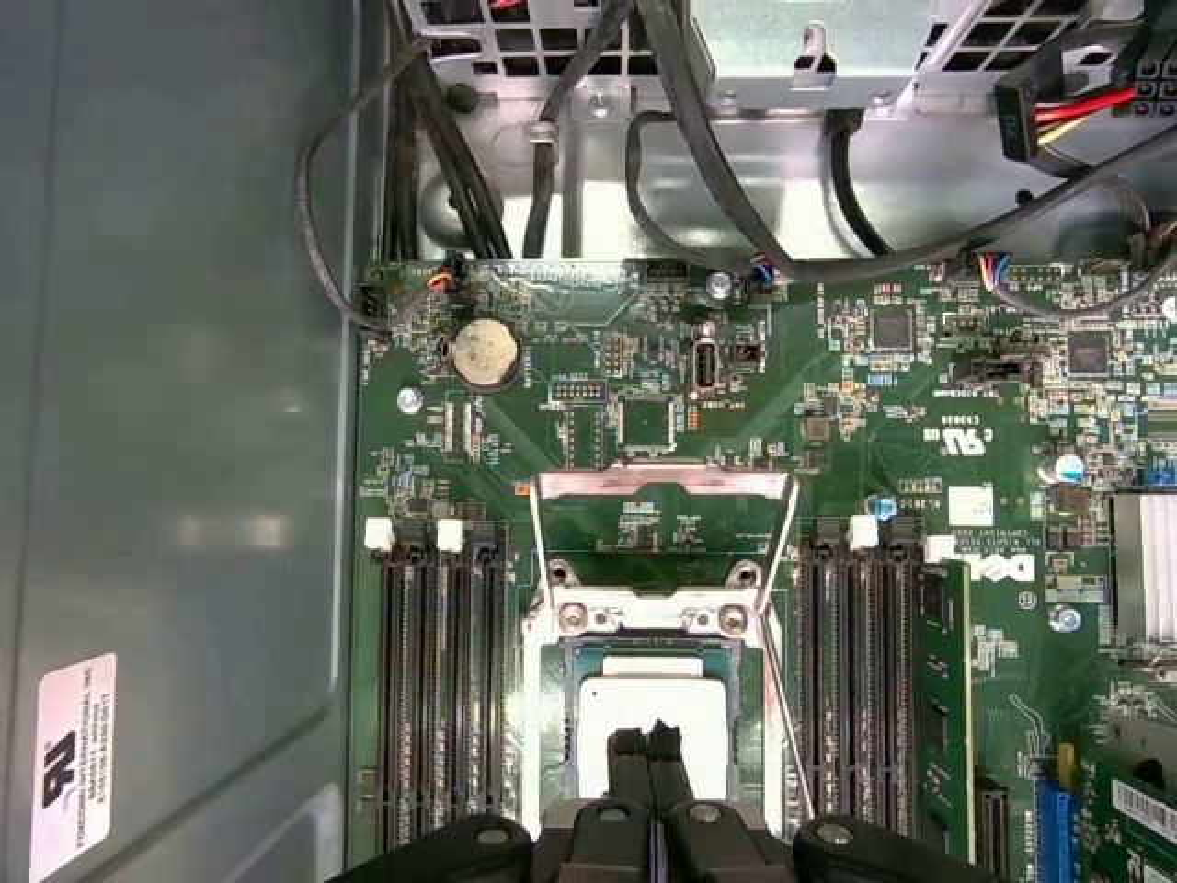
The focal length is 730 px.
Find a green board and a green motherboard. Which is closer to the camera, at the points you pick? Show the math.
Green board: at (843, 390), depth ≈ 21.8 cm
Green motherboard: at (959, 657), depth ≈ 18.3 cm
Depths: 18.3 < 21.8
Closer to the camera: green motherboard
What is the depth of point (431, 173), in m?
0.244
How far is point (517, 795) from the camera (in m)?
0.214
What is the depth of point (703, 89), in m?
0.150
